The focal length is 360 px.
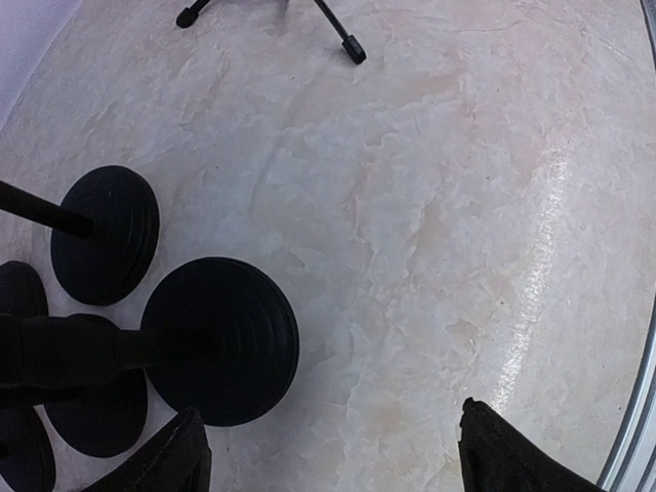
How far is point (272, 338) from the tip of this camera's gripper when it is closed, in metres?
0.117

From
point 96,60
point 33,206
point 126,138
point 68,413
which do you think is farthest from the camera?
point 96,60

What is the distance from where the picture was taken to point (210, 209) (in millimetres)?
244

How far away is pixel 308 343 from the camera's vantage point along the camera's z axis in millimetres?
216

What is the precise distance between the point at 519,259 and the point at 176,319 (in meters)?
0.222

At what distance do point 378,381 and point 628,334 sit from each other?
179mm

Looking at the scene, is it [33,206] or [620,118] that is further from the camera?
[620,118]

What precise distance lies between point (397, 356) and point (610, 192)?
19.4 centimetres

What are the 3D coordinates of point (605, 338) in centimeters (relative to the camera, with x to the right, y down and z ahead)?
(18.5, 6.1, 18.8)

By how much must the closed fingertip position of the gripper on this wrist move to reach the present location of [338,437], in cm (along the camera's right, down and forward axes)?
(0.5, 6.6, 10.8)

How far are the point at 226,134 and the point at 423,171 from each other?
14.5 cm

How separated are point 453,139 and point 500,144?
0.112 ft

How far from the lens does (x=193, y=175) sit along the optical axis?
251 millimetres

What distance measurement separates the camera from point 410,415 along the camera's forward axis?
19.9 centimetres

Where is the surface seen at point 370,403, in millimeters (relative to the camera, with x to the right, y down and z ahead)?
(25, 94, 204)

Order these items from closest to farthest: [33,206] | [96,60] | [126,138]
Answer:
1. [33,206]
2. [126,138]
3. [96,60]

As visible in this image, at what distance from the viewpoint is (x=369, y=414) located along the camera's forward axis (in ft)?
0.664

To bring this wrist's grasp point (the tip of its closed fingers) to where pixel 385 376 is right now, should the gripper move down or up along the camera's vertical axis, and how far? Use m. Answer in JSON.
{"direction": "down", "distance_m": 0.027}

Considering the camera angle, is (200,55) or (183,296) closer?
(183,296)

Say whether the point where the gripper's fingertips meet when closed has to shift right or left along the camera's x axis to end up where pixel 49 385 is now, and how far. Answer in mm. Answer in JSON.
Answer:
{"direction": "left", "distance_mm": 90}

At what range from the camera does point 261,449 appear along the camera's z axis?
20.6 cm

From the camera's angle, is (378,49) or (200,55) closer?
(378,49)

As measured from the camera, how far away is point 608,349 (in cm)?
18.6

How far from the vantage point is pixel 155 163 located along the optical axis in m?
0.260

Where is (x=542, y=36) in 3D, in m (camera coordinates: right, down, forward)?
(0.185, -0.182, 0.238)

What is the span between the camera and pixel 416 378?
20.3 cm

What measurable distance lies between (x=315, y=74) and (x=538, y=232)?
0.196m
